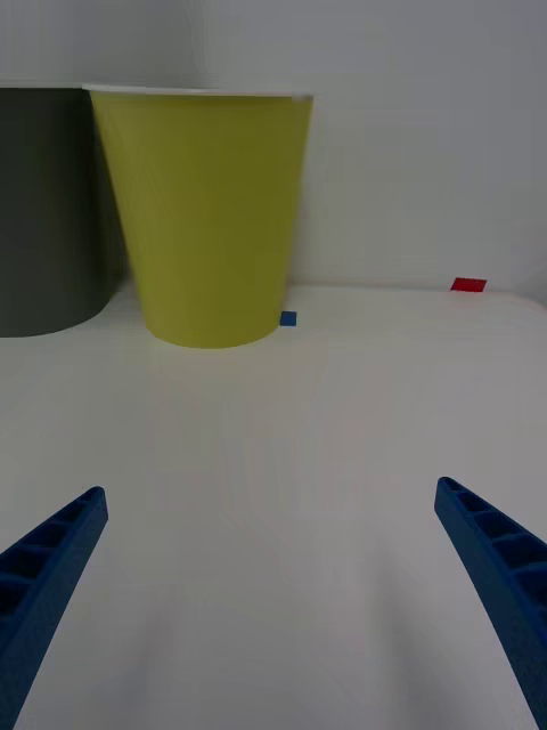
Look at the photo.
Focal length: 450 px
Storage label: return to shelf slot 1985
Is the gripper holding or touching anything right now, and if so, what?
The gripper isn't holding or touching anything.

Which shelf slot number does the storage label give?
The label gives shelf slot 1985.

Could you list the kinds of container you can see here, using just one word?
Cups

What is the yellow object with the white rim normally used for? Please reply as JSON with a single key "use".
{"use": "holding drinks"}

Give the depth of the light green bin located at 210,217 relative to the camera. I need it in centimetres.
Roughly 38.3 centimeters.

